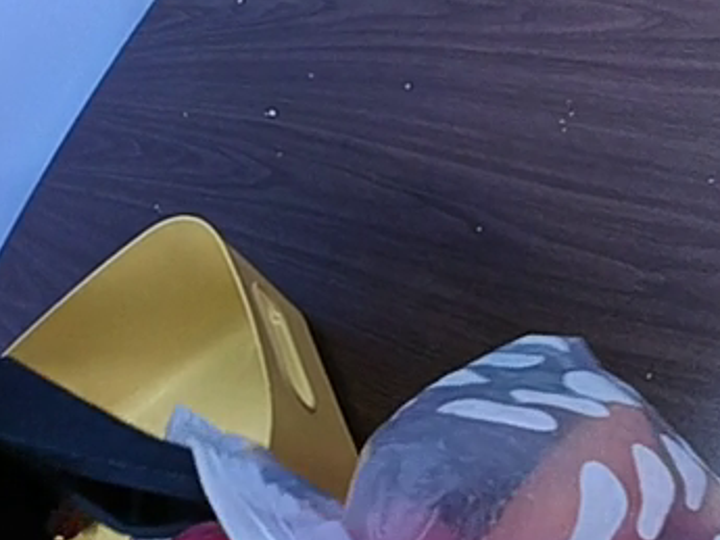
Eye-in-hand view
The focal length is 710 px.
Between point <188, 453> and point <307, 345>, the one that lies farther from the camera is point <307, 345>.
Between point <193, 365> and point <391, 407>, the one that lies farther from the camera is point <193, 365>.
Between point <437, 372> and point <84, 176>, the one that lies farther from the camera is point <84, 176>.
The z-distance from the camera to point <529, 126> is 46.4 centimeters.
Between point <307, 345> and point <188, 453>, the distance is 31.0 centimeters.
Measured in 3D, the distance from point <529, 126> to point <391, 407> is 20.8 centimeters.
